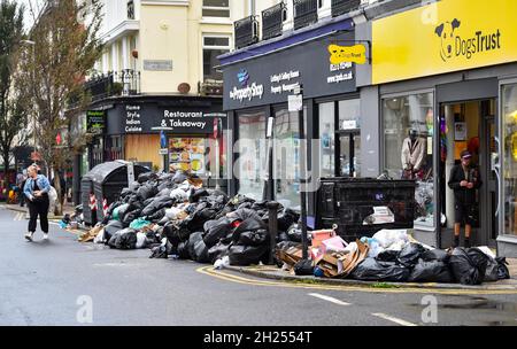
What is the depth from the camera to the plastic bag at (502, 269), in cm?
1178.1
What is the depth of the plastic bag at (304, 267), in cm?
1251.6
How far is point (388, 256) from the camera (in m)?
12.12
